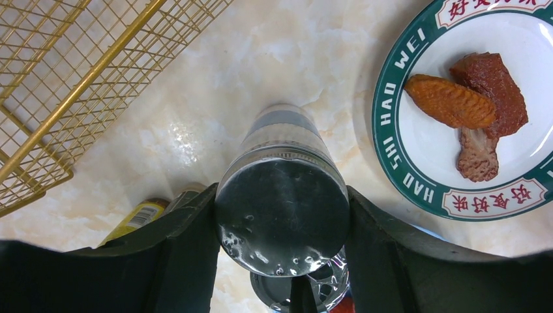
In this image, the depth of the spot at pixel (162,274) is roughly 2.9 inches.
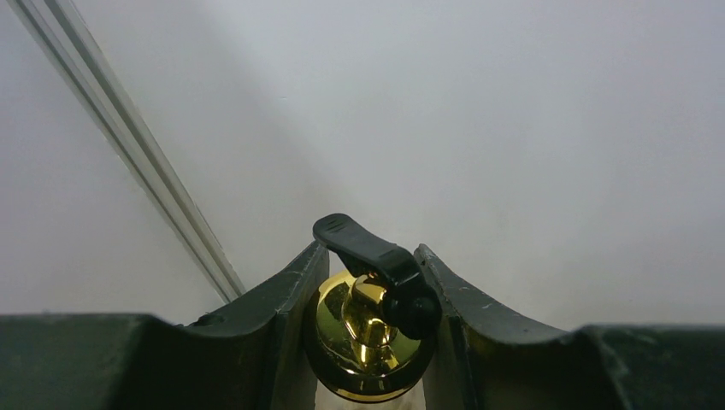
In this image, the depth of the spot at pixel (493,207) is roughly 14.1 inches.
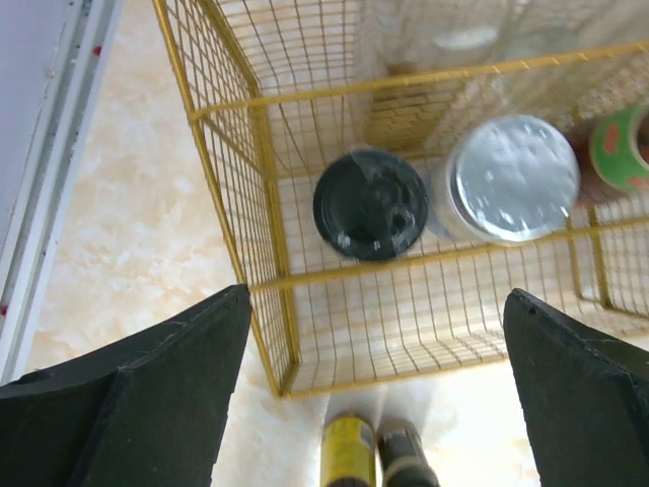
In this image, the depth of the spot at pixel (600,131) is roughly 7.9 inches.
